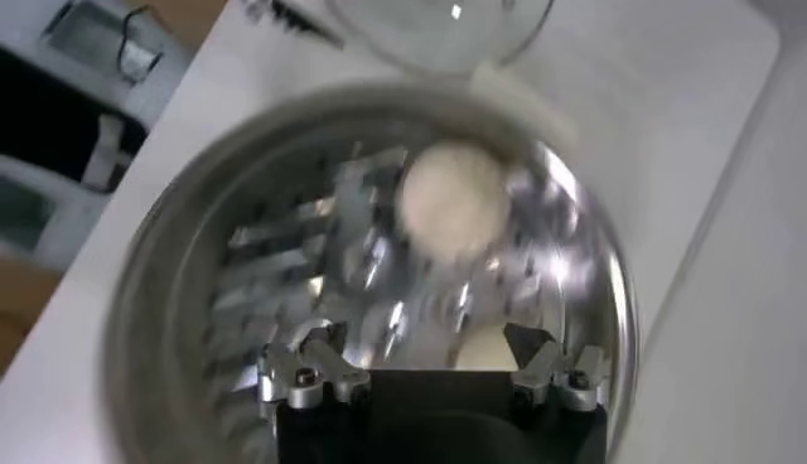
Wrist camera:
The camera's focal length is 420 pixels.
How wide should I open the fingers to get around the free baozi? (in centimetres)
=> 8.3
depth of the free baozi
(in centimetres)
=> 26.6
